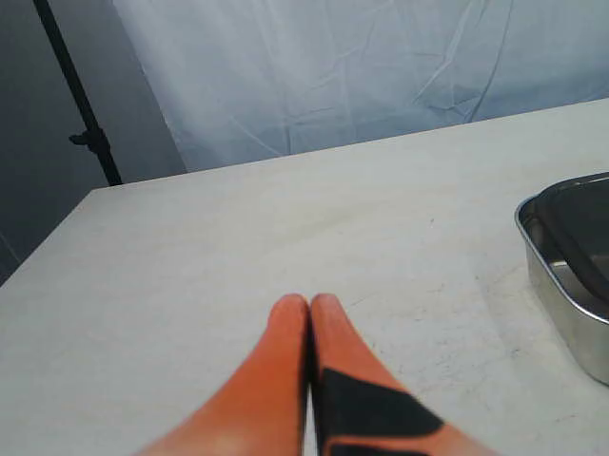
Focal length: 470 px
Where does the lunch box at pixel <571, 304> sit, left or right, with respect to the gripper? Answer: Easy: right.
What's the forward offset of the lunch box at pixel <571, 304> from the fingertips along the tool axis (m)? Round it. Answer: Estimated 0.14 m.
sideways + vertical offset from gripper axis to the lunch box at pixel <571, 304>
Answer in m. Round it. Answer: Go 0.16 m right and 0.08 m down.
